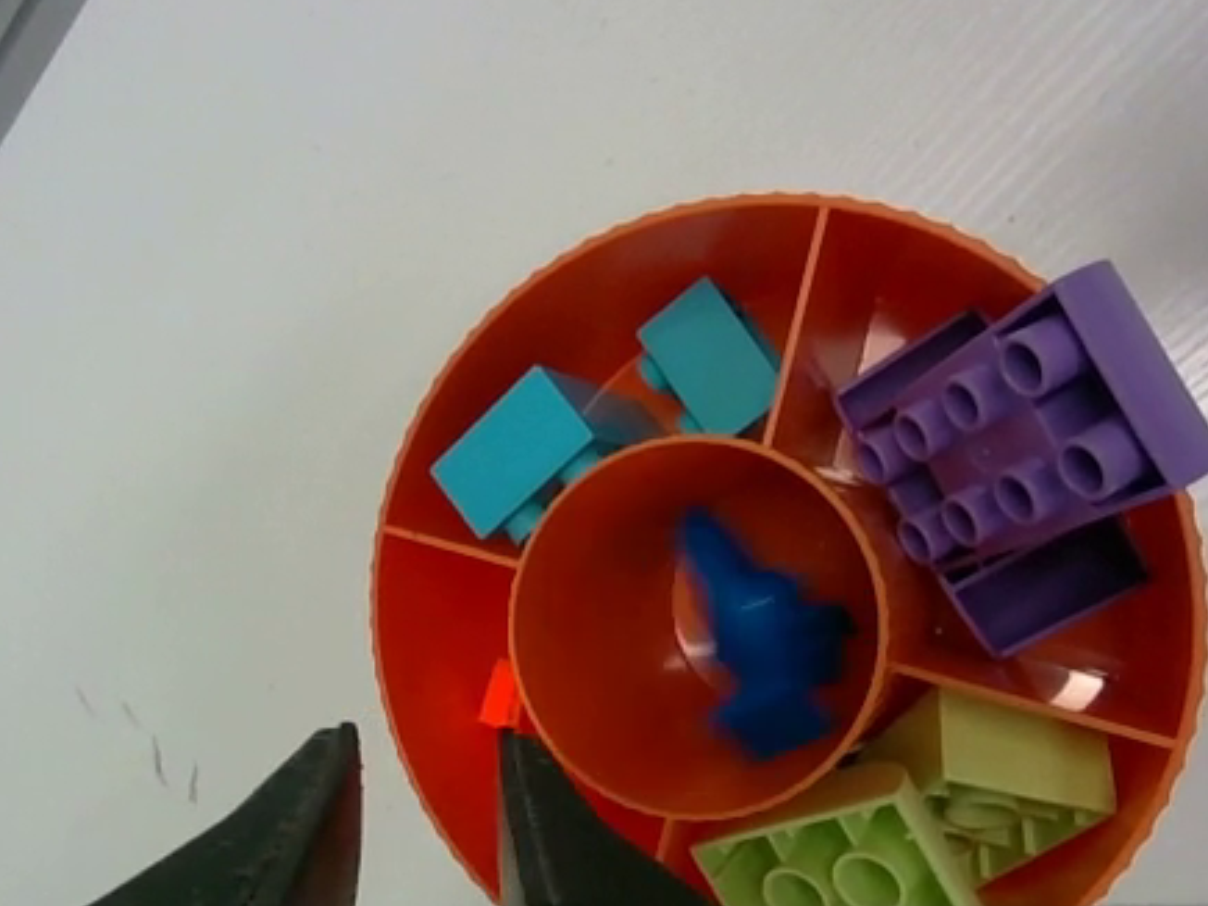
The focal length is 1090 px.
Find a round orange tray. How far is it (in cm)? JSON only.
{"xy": [837, 276], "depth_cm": 19.4}
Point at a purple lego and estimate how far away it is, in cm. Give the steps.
Position in the image: (1034, 423)
Edges: (988, 325), (1069, 529)
Apparent size = √((1069 − 988)² + (529 − 325)²) = 219 px
Real size ≈ 3.2 cm
Distance from the camera = focal length × real size ÷ apparent size = 1090 × 3.2 ÷ 219 = 15.9 cm
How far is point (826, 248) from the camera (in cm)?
18.6
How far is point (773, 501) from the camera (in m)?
0.201
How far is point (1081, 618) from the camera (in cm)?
19.7
